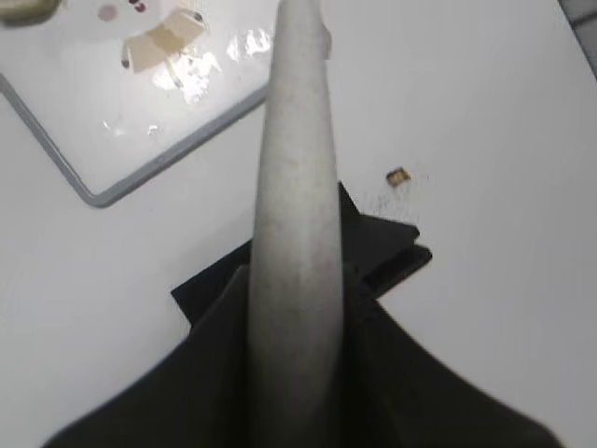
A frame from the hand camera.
* **lens-to-point (x=363, y=428) distance (millimetres):** 71
* **point (x=481, y=285) depth (millimetres):** 387
* **Euclidean distance point (x=460, y=95) to the black stand @ (x=381, y=252) (millimetres):** 175
* **nearest pick (the black stand @ (x=381, y=252), point (x=422, y=395)):** point (x=422, y=395)
* **closer to camera (point (x=238, y=339) vs point (x=460, y=95)):** point (x=238, y=339)
* **nearer the camera, point (x=277, y=116) or point (x=330, y=37):** point (x=277, y=116)
* **point (x=330, y=37) distance from point (x=363, y=428) (millimetres):** 321
